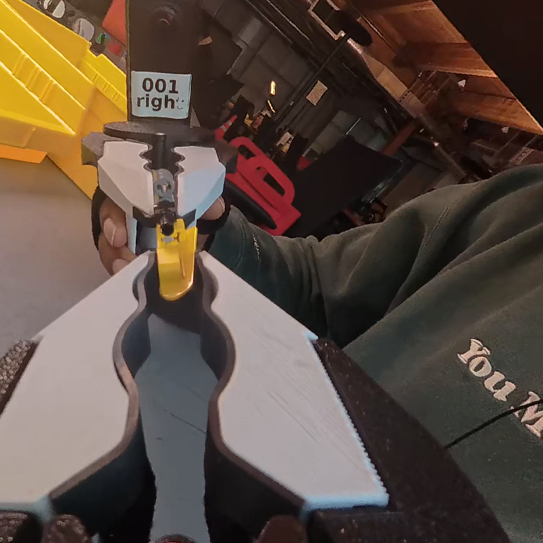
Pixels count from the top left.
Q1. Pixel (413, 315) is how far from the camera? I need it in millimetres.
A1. About 346 millimetres

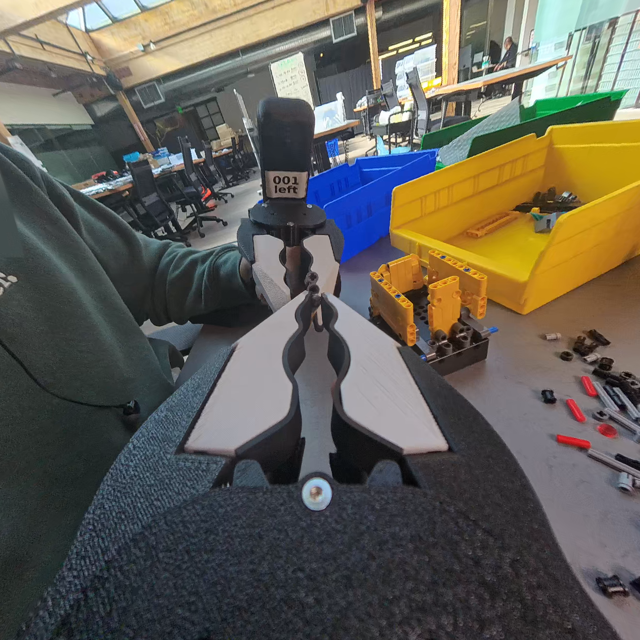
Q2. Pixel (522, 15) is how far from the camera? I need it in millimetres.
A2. About 4368 millimetres

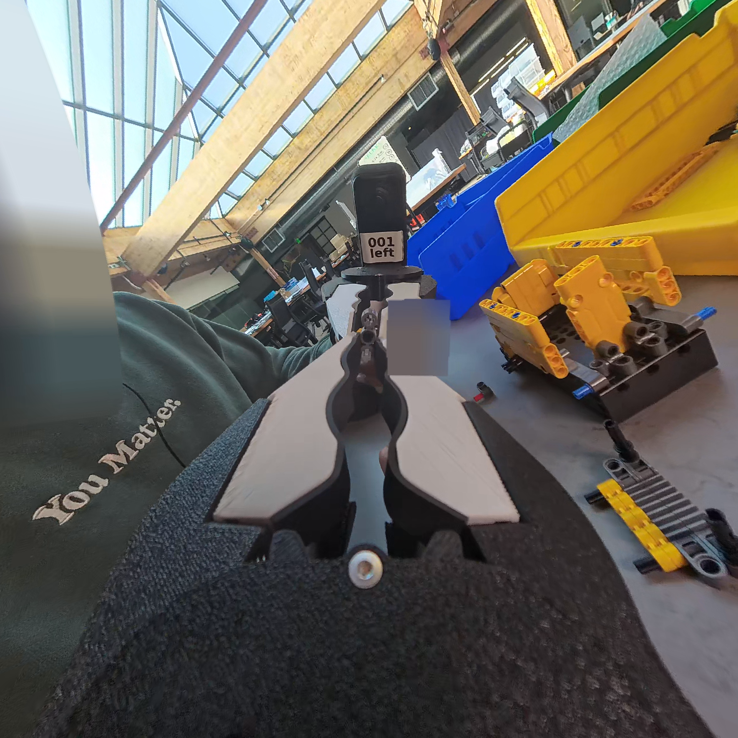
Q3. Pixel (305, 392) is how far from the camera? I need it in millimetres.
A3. About 98 millimetres

